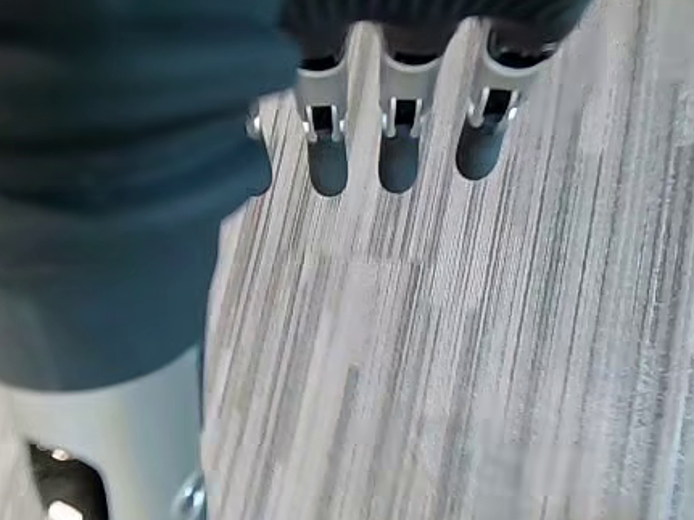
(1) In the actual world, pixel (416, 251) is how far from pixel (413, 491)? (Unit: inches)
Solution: 12.3in
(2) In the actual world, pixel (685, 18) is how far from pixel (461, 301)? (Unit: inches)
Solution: 16.4in
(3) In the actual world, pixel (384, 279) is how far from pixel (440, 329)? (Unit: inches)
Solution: 4.2in
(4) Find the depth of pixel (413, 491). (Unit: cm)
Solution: 63.3cm
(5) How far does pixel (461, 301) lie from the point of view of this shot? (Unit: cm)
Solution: 67.1cm
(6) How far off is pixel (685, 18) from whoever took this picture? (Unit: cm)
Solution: 65.2cm
